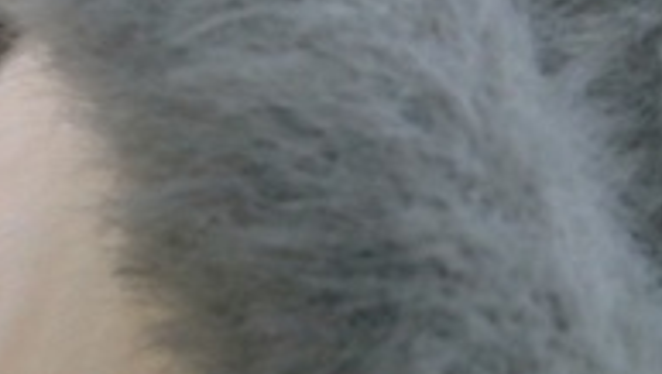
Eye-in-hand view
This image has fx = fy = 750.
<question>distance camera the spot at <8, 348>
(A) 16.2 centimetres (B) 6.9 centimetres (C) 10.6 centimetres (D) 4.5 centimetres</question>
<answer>A</answer>
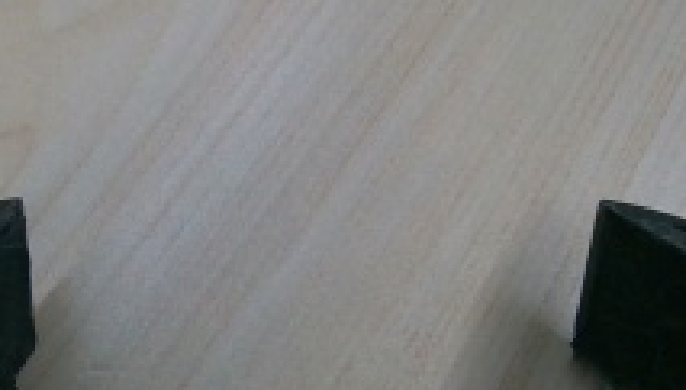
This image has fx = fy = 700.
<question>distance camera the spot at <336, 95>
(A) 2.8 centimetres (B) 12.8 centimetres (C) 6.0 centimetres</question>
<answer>B</answer>
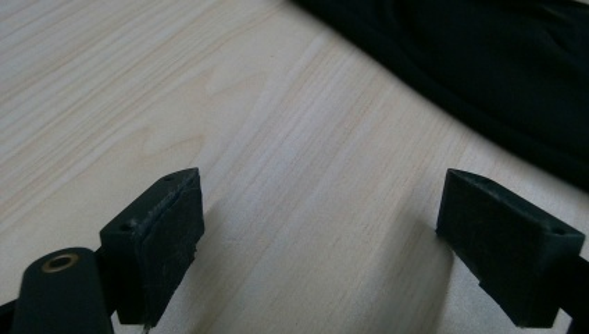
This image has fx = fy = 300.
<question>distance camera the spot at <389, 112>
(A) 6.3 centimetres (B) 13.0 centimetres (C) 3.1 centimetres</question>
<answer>B</answer>
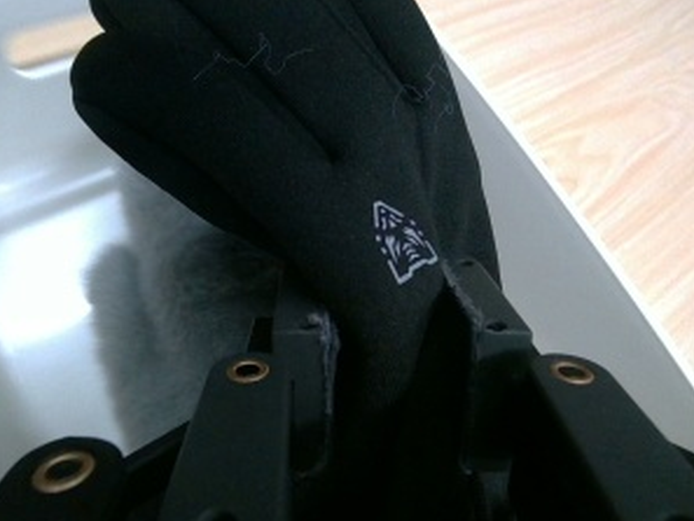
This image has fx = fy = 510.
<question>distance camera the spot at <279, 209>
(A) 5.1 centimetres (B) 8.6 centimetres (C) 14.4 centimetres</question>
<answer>B</answer>
